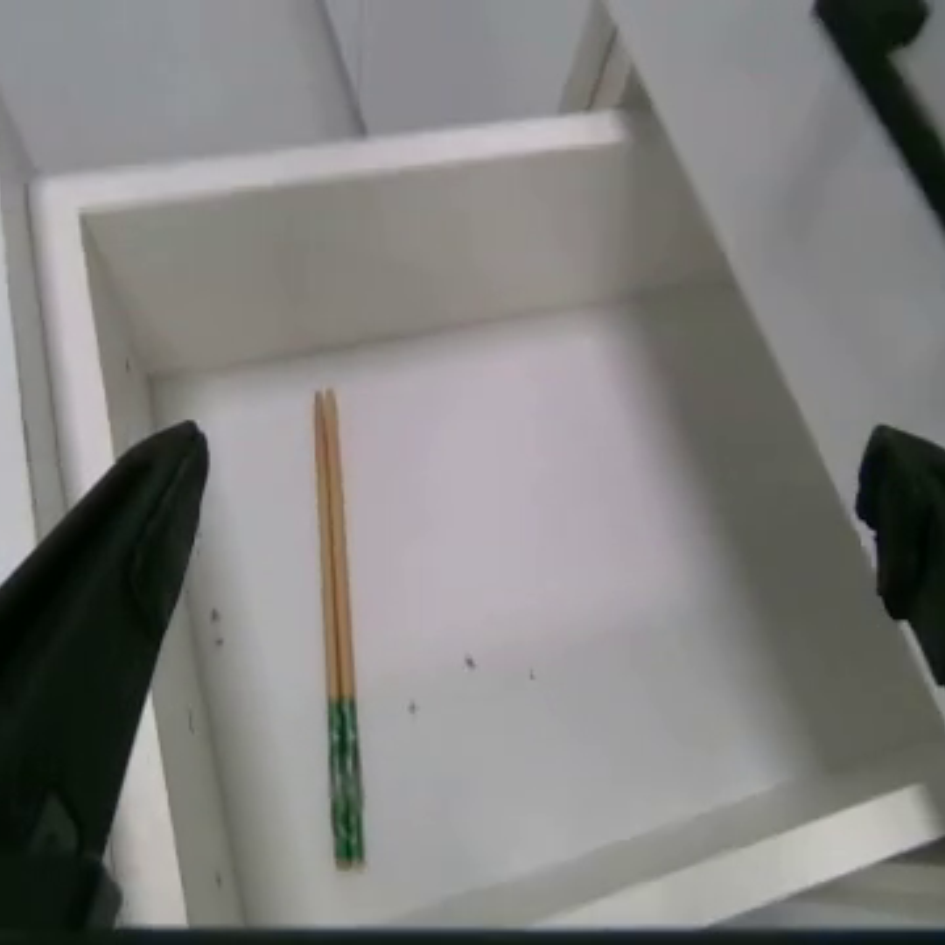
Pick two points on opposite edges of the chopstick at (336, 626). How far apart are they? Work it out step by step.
Real span ~ 23.8 cm
Edge pixels: (325, 392), (349, 866)
Span in pixels = sqrt((349 - 325)**2 + (866 - 392)**2) = 475 px
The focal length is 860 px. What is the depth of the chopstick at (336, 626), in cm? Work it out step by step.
Depth = focal length * real span / span in pixels = 860 * 23.8 / 475 = 43.1 cm
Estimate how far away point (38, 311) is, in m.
0.316
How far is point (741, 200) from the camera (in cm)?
30.3
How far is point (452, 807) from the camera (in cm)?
39.8
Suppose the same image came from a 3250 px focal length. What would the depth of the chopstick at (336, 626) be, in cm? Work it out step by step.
Depth = focal length * real span / span in pixels = 3250 * 23.8 / 475 = 162.8 cm
